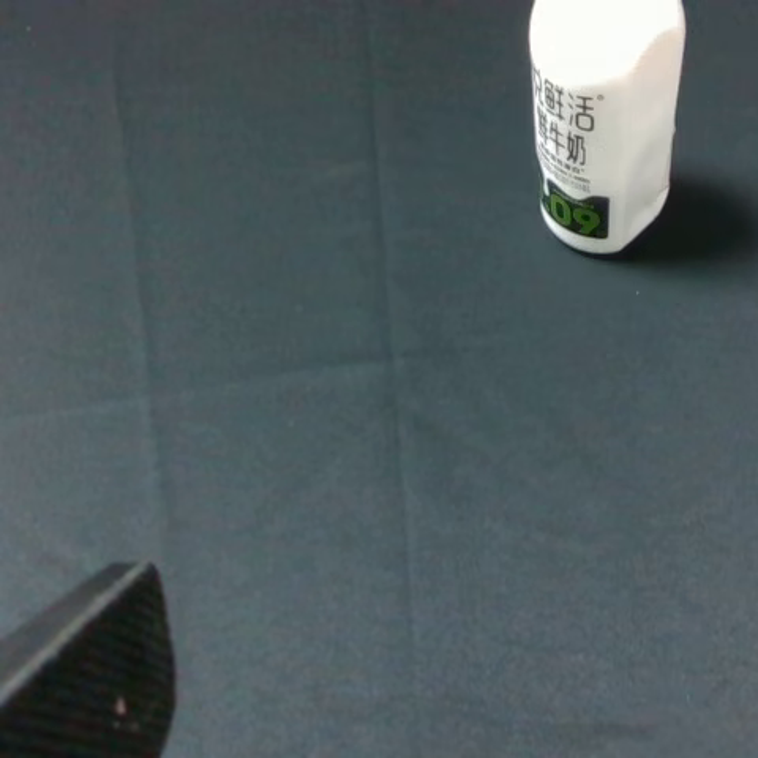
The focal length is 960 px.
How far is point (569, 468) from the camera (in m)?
0.376
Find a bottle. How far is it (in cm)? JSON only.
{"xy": [605, 56], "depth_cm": 33.0}
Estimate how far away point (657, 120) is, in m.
0.361
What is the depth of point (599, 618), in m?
0.347
